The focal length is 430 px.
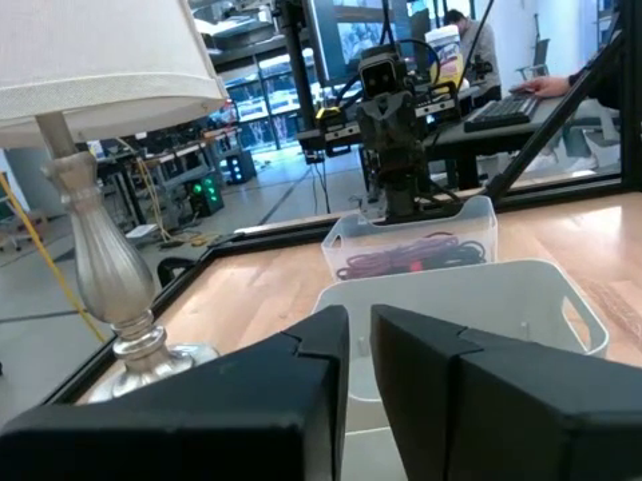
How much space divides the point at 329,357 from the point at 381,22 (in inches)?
55.89

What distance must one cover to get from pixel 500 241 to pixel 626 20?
0.35 metres

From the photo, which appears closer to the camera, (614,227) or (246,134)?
(614,227)

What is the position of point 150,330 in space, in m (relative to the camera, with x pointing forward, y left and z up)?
(0.375, 0.150, -0.079)

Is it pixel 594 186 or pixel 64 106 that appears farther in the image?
pixel 594 186

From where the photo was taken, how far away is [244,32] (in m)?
4.34

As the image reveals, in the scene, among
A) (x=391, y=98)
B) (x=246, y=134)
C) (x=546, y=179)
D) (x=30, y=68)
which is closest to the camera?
(x=30, y=68)

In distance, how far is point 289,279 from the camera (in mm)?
632

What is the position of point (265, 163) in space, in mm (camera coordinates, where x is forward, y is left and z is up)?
(4793, 615, 848)

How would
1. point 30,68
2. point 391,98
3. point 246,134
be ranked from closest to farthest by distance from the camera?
point 30,68
point 391,98
point 246,134

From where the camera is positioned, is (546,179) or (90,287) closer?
(90,287)

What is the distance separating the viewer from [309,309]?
0.53 meters

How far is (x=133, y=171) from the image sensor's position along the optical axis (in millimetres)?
4263

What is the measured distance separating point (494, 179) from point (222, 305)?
0.47 m

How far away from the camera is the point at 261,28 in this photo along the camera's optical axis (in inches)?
169.59

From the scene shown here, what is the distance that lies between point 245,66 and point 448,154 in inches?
150.86

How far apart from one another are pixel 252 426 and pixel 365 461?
21.2 cm

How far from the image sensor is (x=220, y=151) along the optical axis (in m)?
4.72

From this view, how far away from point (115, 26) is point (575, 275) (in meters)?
0.48

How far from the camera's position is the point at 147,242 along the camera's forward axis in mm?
4068

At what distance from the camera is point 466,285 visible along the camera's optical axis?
374mm

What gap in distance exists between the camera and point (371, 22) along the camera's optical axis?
1.28 m

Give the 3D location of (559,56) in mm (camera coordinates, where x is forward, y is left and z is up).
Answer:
(3648, -2001, 1541)
